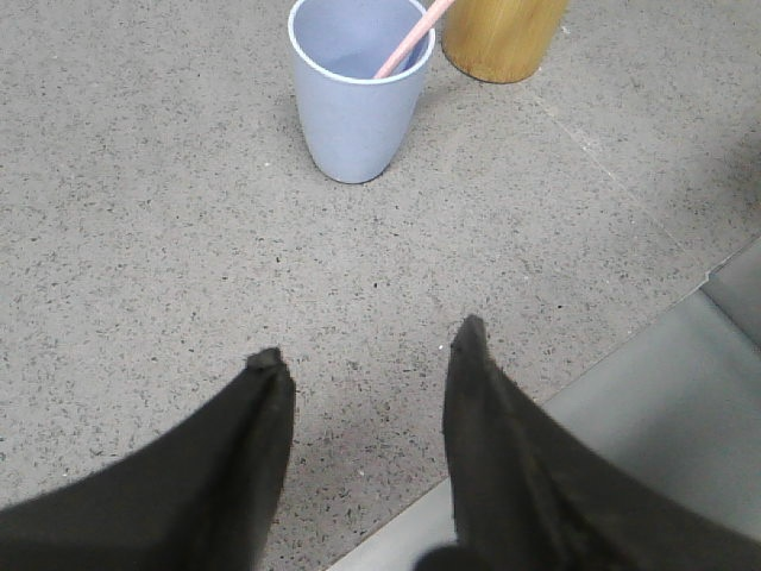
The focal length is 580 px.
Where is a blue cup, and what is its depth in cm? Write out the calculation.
Pixel: (354, 115)
Edge pixels: (295, 91), (420, 91)
Size in the image = 420 − 295 = 125 px
Physical size ≈ 6.9 cm
Distance = focal length × physical size ÷ size in the image = 580 × 6.9 ÷ 125 = 32.0 cm
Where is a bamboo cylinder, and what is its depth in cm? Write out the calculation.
Pixel: (495, 41)
Edge pixels: (442, 41), (549, 41)
Size in the image = 549 − 442 = 107 px
Physical size ≈ 7.9 cm
Distance = focal length × physical size ÷ size in the image = 580 × 7.9 ÷ 107 = 42.8 cm
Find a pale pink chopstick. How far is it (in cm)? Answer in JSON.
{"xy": [389, 64], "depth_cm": 31.8}
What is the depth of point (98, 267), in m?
0.345
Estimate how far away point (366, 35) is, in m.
0.352
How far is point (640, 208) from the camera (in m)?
0.406
